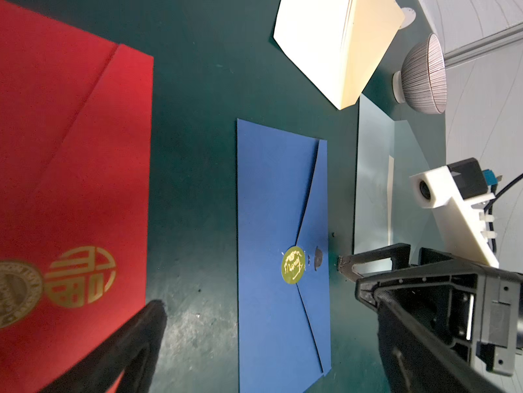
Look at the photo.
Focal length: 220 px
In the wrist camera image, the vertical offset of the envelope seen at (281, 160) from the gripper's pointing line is 2.3 cm up.
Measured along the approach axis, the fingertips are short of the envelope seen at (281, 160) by 11.8 cm.
